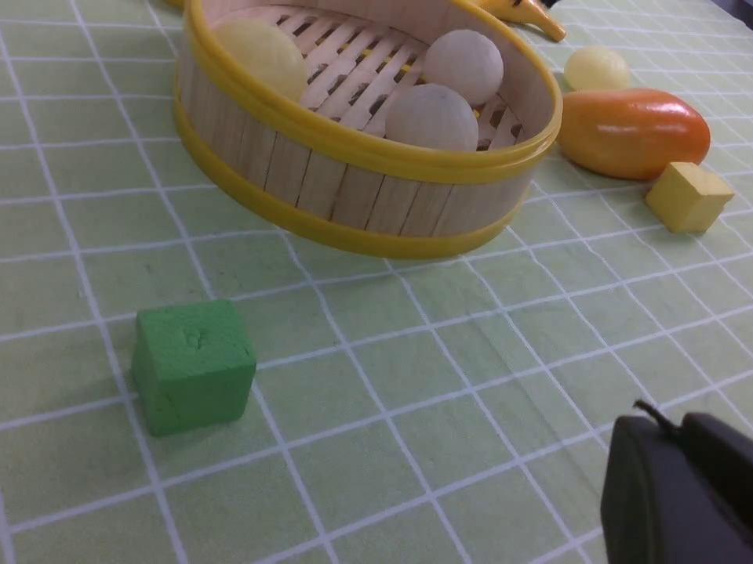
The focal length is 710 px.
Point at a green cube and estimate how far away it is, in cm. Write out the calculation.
Position in the image: (194, 357)
Edge pixels: (180, 305), (207, 425)
Apparent size = √((207 − 180)² + (425 − 305)²) = 123 px
Actual size ≈ 4.6 cm
Distance from the camera = focal length × actual size / apparent size = 710 × 4.6 / 123 = 26.6 cm
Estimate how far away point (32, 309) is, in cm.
28.1
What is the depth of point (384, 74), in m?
0.46
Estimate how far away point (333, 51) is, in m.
0.46
